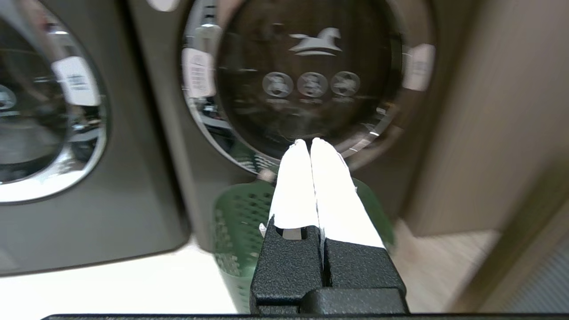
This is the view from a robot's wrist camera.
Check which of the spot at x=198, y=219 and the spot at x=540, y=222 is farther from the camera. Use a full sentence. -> For the spot at x=198, y=219 versus the spot at x=540, y=222, the deeper object is the spot at x=198, y=219.
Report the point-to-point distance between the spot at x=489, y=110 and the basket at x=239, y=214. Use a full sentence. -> As the crow flies, the spot at x=489, y=110 to the basket at x=239, y=214 is 67.3 centimetres.
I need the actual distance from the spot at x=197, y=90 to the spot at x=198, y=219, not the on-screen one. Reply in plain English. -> Straight-line distance, the spot at x=197, y=90 to the spot at x=198, y=219: 40.1 centimetres.
